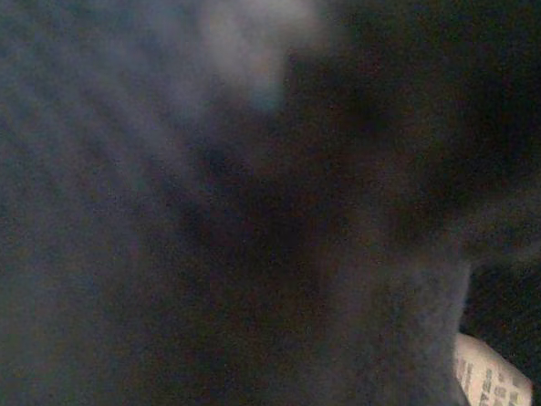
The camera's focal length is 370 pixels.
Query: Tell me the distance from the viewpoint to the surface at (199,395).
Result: 3.2 inches or so.
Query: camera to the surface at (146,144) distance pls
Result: Depth: 2.6 inches.
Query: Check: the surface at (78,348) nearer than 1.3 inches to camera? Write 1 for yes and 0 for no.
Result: 0
